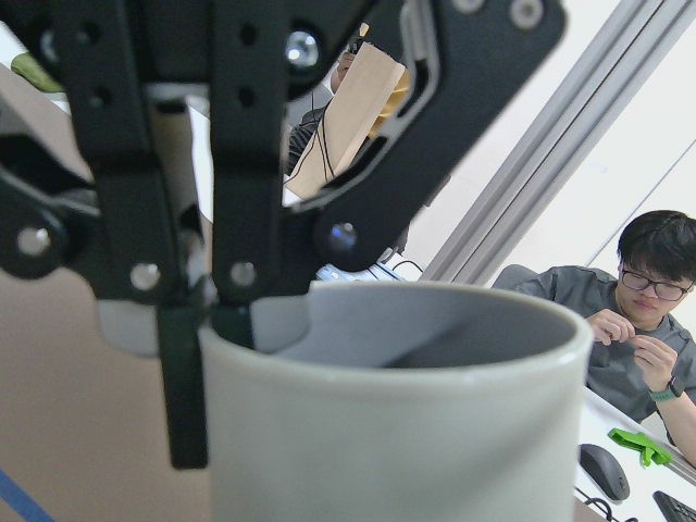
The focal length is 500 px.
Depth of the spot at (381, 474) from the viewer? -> about 86mm
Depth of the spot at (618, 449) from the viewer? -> about 1021mm
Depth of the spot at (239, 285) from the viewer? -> about 98mm
